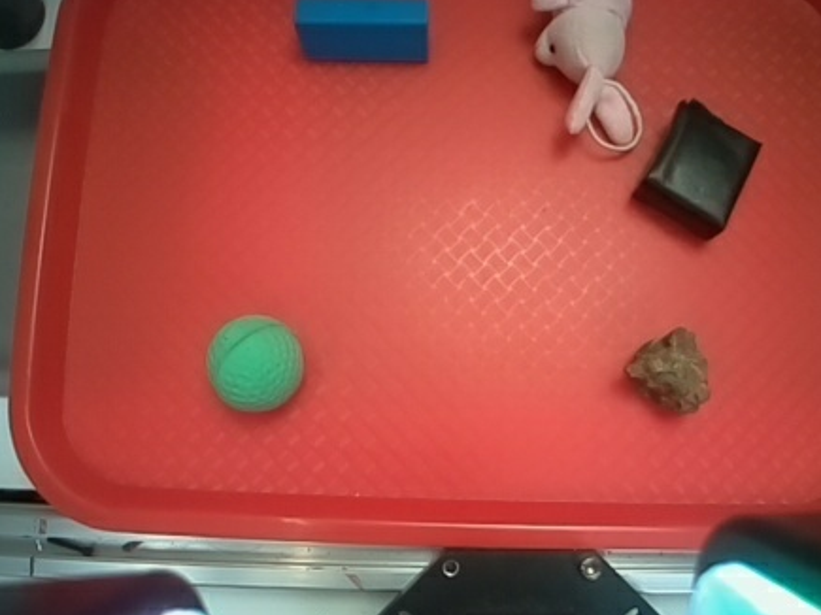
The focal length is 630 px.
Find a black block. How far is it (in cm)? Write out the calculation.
Position in the image: (699, 166)
Endpoints: (674, 220), (724, 120)
Apparent size = √((724 − 674)² + (220 − 120)²) = 112 px
True size ≈ 5.0 cm
Depth = focal length × true size / apparent size = 630 × 5.0 / 112 = 28.1 cm
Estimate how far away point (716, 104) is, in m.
0.30
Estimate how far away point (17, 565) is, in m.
0.28
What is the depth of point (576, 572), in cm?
26.8
